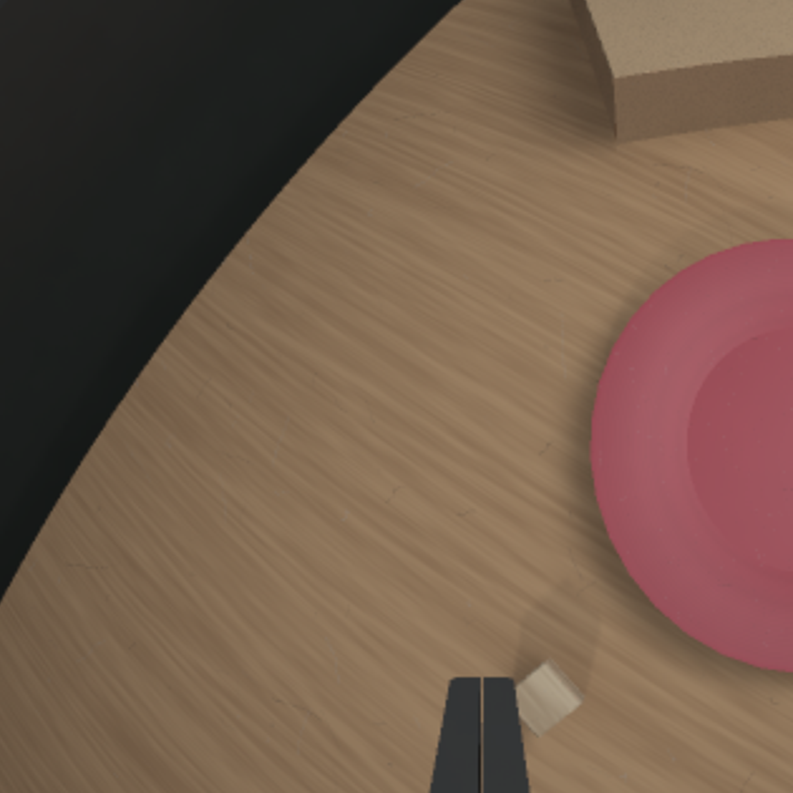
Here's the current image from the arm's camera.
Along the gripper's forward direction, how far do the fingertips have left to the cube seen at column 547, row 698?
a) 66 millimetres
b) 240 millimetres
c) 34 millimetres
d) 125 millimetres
d
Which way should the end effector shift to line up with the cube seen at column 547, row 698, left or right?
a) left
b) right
b
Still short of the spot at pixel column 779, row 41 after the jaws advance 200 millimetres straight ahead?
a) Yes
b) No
a
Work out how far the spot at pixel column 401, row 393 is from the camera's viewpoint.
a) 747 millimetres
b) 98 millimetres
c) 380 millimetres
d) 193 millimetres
c
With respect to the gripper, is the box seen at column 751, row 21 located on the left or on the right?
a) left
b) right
b
